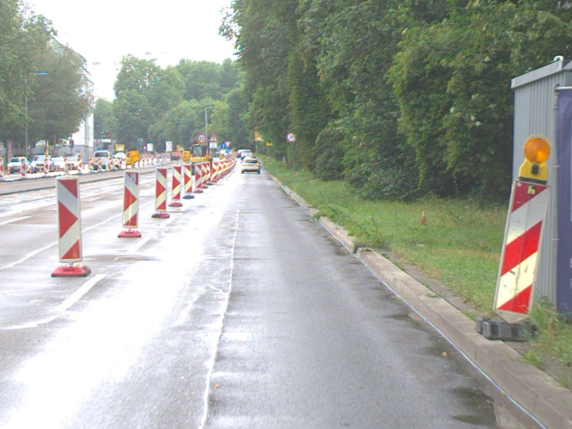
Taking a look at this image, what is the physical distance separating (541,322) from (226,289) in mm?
7171

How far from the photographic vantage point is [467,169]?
168ft

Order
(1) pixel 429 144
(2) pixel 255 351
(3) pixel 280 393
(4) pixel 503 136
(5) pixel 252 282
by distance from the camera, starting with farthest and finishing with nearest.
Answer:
(1) pixel 429 144
(4) pixel 503 136
(5) pixel 252 282
(2) pixel 255 351
(3) pixel 280 393

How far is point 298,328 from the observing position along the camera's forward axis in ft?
57.9

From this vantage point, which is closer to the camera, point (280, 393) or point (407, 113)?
point (280, 393)

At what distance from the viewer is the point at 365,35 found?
5244 cm

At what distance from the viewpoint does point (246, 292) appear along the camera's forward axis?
867 inches

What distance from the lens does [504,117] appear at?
43.6m

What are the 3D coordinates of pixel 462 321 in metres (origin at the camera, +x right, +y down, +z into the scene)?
(1.49, 0.90, 17.11)

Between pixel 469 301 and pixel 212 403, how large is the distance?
7.24m

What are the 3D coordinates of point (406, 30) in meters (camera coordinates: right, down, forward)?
(3.23, -4.89, 53.78)

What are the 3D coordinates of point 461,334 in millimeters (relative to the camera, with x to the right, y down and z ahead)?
(1465, 998, 16934)

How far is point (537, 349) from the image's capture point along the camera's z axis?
14.4m

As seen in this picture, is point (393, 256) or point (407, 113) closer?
point (393, 256)

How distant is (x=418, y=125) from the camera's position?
5221cm

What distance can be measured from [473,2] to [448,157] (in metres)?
3.65

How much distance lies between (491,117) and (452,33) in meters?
2.83

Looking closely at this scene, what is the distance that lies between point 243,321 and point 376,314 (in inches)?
57.6

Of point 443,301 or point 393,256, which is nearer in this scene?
point 443,301

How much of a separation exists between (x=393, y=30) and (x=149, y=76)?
93.7 ft

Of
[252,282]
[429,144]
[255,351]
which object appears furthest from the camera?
[429,144]

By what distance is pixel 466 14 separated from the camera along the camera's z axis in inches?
1805

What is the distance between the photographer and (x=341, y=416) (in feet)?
38.7
